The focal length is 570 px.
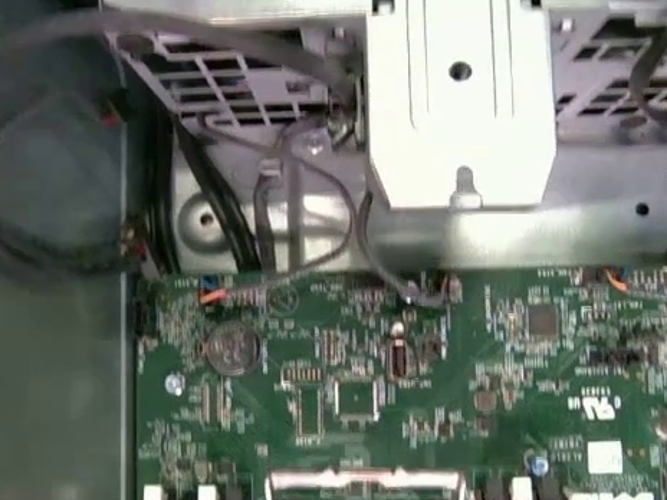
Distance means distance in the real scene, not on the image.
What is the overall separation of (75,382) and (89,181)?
69 millimetres

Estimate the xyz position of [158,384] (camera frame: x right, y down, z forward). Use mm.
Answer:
(-70, 54, 225)

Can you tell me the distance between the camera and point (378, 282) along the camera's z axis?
227 millimetres

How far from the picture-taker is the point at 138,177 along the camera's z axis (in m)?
0.239

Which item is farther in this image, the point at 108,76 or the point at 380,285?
the point at 380,285

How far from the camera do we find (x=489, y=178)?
0.149 m

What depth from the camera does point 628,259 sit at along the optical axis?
0.785ft

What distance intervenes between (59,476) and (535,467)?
0.546 feet

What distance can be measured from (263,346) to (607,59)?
0.515 ft

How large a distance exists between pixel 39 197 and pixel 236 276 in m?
0.083

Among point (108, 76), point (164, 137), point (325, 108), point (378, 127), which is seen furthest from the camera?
point (164, 137)

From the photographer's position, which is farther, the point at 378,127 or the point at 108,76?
the point at 108,76

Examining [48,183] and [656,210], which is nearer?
[48,183]

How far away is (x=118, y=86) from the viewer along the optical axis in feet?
0.668

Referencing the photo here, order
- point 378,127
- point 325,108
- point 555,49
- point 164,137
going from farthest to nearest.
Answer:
1. point 164,137
2. point 325,108
3. point 555,49
4. point 378,127

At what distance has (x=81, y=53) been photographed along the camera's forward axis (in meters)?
0.188

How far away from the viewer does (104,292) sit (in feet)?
0.680

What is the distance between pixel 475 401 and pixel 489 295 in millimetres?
42

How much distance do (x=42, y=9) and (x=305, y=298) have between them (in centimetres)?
13.0

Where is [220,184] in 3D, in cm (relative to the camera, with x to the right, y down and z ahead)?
(-4.9, -2.8, 24.7)

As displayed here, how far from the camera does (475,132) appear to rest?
15.1cm

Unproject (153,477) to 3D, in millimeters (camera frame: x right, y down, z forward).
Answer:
(-72, 91, 220)

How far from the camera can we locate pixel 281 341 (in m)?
0.226
